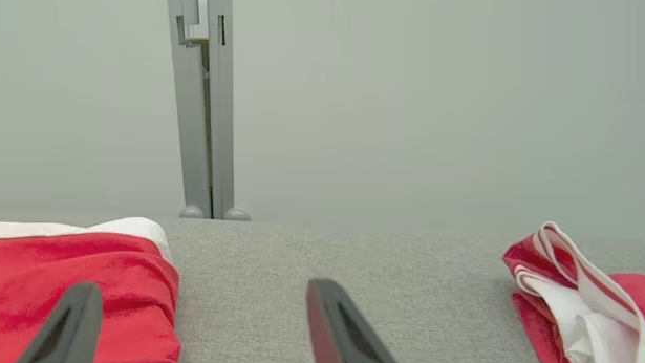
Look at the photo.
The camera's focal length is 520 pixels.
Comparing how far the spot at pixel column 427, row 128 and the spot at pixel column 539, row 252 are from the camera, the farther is the spot at pixel column 427, row 128.
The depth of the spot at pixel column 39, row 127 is 71.4 cm.
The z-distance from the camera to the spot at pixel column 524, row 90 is 70.1 cm.
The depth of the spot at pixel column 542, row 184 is 74.7 cm.
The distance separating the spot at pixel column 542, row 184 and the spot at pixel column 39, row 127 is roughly 68.9 cm.
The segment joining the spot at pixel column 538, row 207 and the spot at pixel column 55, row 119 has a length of 67.0 cm.
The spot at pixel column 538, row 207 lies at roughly 75.9 cm from the camera.
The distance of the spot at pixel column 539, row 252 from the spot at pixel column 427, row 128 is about 38.4 cm.
